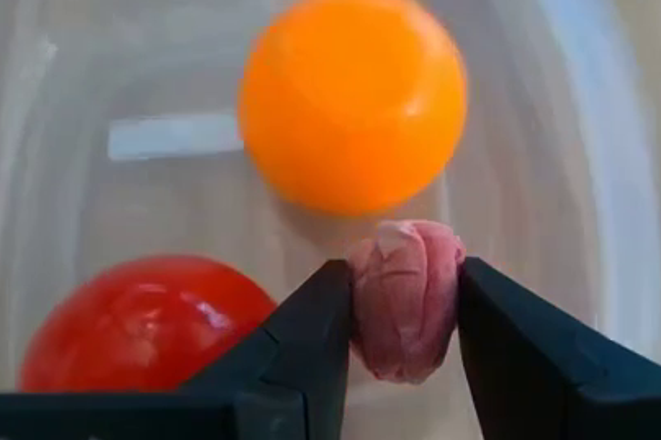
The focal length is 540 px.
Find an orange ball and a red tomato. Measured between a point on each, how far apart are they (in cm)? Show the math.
Orange ball: pixel (354, 100), depth ≈ 11.4 cm
Red tomato: pixel (149, 321), depth ≈ 9.8 cm
Offset in the image plane ≈ 5.8 cm
Depth offset = 11.4 − 9.8 = 1.6 cm
Straight-line distance = √(offset in the image plane² + depth offset²) = √(5.8² + 1.6²) = 6.0 cm
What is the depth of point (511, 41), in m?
0.18
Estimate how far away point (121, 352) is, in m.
0.10
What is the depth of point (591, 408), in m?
0.06
